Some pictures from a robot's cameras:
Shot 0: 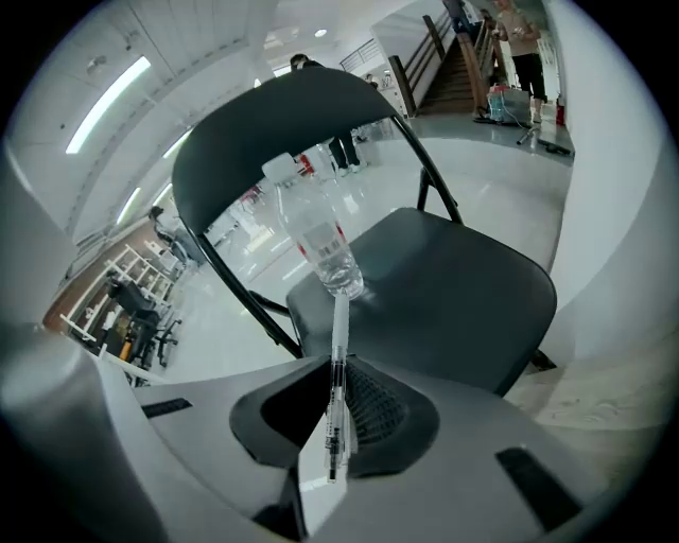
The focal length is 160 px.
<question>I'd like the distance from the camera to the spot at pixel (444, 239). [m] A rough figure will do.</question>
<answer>0.3</answer>
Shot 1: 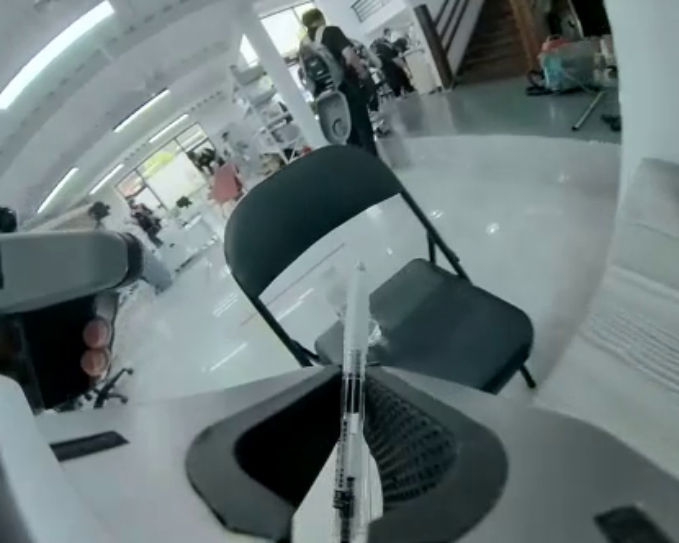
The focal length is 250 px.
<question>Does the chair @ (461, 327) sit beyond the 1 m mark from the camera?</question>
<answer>Nope.</answer>
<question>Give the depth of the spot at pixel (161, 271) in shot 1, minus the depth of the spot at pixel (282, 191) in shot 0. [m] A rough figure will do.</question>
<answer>3.1</answer>
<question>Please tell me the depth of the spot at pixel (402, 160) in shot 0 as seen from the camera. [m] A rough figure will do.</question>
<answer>1.6</answer>
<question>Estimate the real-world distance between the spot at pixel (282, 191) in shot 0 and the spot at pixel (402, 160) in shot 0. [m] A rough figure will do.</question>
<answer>2.1</answer>
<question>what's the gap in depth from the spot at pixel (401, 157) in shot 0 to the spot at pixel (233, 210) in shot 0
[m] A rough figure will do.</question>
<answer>1.5</answer>
